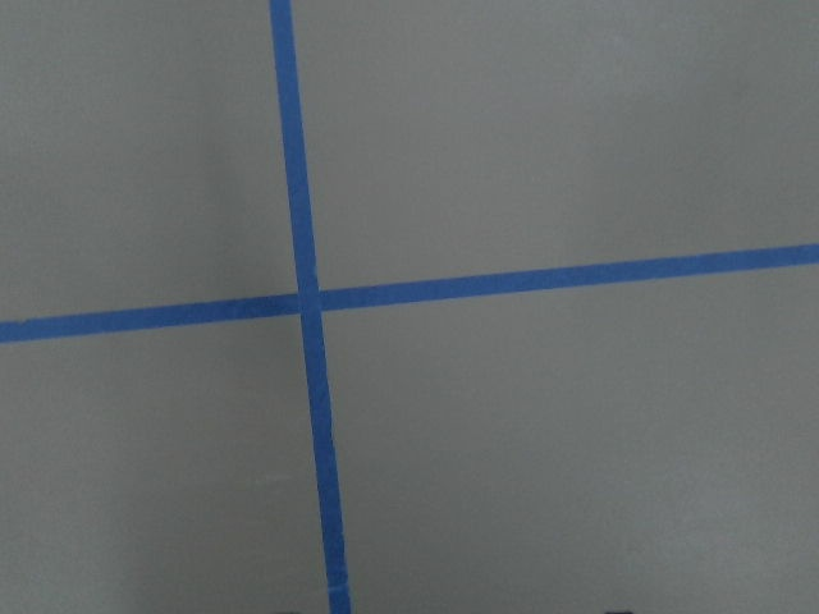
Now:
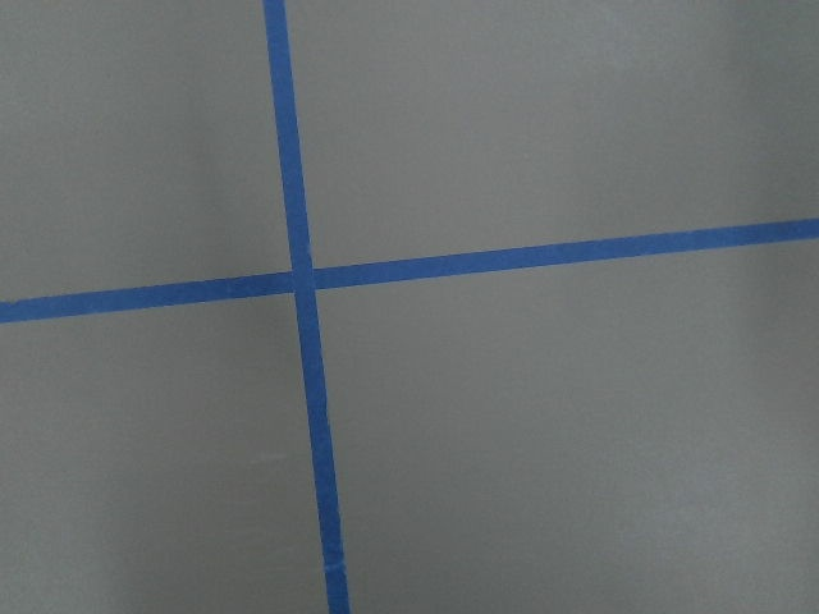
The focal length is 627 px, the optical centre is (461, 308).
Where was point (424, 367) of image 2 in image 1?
[429, 390]
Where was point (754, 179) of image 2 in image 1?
[763, 203]
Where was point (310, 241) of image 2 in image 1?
[317, 262]
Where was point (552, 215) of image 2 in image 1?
[559, 238]
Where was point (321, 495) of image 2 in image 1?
[326, 517]
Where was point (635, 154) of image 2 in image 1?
[643, 176]
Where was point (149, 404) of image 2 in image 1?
[154, 425]
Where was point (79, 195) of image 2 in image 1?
[89, 215]
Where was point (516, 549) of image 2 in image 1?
[521, 574]
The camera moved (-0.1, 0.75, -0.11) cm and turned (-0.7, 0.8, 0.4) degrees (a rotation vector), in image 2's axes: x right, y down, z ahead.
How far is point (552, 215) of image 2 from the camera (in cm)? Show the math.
In image 1: (559, 238)
Lens distortion: small
Corrected for the turn = (559, 238) rotated by (0.7, -0.8, -0.4) degrees = (550, 230)
Parallax in y = 230 − 215 = 15 px
Pixels from centre = 230 − 308 = -78 px
Depth = (focal length × move down − pixels from centre × move ahead) ÷ parallax = (627 × 0.75 − (-78) × (-0.11)) ÷ 15 = (470.25 − 8.58) ÷ 15 = 461.67 ÷ 15 = 30.8 cm
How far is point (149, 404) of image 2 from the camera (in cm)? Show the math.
In image 1: (154, 425)
Lens distortion: small
Corrected for the turn = (154, 425) rotated by (0.7, -0.8, -0.4) degrees = (145, 420)
Parallax in y = 420 − 404 = 16 px
Pixels from centre = 420 − 308 = 112 px
Depth = (focal length × move down − pixels from centre × move ahead) ÷ parallax = (627 × 0.75 − 112 × (-0.11)) ÷ 16 = (470.25 − (-12.32)) ÷ 16 = 482.57 ÷ 16 = 30.2 cm
